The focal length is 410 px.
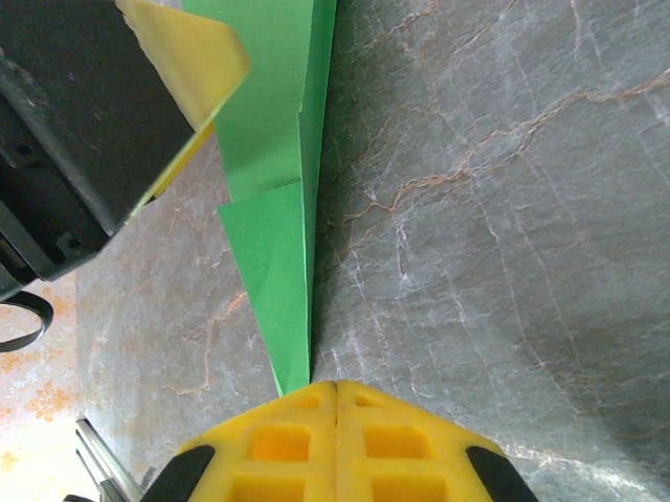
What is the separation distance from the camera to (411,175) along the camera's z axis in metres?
0.132

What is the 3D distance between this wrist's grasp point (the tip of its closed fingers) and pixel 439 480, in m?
0.037

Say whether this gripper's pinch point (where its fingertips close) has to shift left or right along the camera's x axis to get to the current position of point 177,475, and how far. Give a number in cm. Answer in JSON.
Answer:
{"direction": "left", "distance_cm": 2.3}

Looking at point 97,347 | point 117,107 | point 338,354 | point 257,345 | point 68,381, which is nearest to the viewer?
point 117,107

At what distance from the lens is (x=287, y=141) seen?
7.21 inches

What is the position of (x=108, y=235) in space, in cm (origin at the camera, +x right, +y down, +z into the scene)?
(-6.2, -0.3, 11.0)

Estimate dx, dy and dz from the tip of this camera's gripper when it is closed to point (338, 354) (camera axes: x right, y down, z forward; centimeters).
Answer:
(-0.1, 0.6, 6.7)

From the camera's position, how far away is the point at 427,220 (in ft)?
0.417

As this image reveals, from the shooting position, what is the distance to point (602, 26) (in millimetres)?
91

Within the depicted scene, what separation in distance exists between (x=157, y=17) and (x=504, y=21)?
90 millimetres

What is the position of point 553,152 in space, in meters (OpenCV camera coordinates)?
(0.052, -0.023, 0.099)

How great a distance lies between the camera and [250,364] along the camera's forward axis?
213 millimetres

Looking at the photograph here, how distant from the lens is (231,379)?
0.230 metres

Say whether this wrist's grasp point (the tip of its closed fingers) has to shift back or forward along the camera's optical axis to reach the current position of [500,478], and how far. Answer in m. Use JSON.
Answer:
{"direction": "back", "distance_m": 0.036}

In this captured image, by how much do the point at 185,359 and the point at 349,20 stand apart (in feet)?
0.773

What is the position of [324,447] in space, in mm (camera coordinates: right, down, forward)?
(-2, 32, 65)

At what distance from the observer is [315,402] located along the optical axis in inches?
3.19

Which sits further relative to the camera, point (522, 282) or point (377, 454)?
point (522, 282)

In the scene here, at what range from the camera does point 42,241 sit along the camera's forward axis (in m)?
0.106

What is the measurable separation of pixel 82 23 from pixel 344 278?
0.109 meters

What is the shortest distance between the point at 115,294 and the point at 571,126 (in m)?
0.454

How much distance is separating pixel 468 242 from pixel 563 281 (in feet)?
0.090

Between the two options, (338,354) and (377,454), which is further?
(338,354)

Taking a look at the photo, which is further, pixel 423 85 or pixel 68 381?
pixel 68 381

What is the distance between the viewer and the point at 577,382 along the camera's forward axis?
0.313 feet

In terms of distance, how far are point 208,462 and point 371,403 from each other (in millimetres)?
33

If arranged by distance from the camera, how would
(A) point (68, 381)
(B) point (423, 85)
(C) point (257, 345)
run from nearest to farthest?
(B) point (423, 85) → (C) point (257, 345) → (A) point (68, 381)
